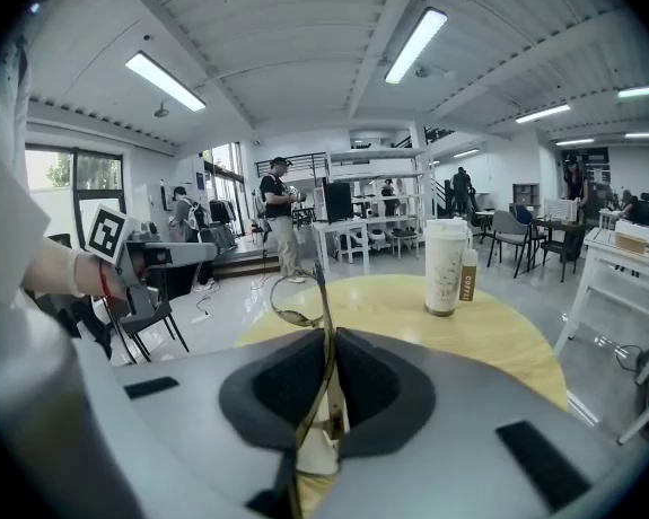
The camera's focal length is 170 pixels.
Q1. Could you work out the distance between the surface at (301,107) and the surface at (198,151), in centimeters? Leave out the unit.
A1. 234.7

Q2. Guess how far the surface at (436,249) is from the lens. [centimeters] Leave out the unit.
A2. 27.2

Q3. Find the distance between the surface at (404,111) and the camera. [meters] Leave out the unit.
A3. 2.570

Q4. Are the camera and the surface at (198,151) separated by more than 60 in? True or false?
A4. true

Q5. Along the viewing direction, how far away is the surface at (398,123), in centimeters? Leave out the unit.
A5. 272.0

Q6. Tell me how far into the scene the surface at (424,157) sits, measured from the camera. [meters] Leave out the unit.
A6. 2.824

